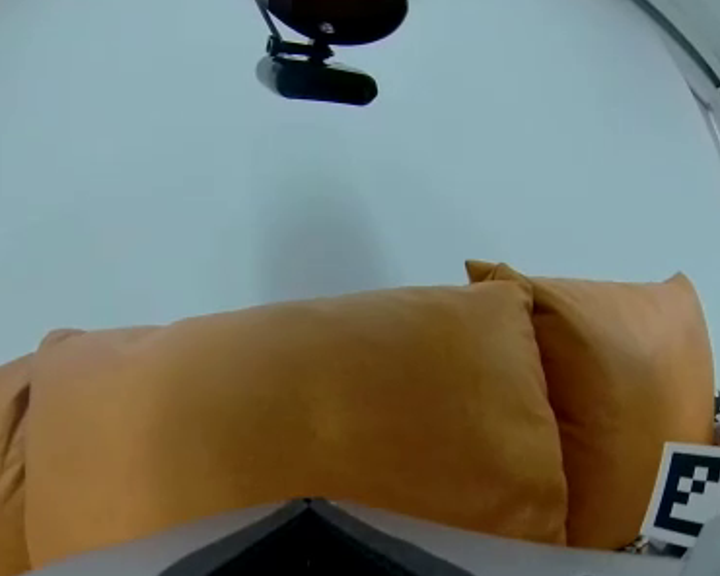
Weighing the surface at (357, 273) against the surface at (113, 345) for camera distance, the nearer is the surface at (113, 345).
The straight-line distance between the surface at (357, 273) and the surface at (473, 359) is 26.7 centimeters.
Between the surface at (113, 308) and the surface at (473, 359), the one more in the foreground is the surface at (473, 359).
Of the surface at (485, 324) and the surface at (341, 396), the more remote from the camera is the surface at (485, 324).
From the lens, the surface at (481, 528) is about 14.6 centimeters away.
As the crow flies, the surface at (113, 345) to the surface at (485, 324) is 29.9 centimeters.
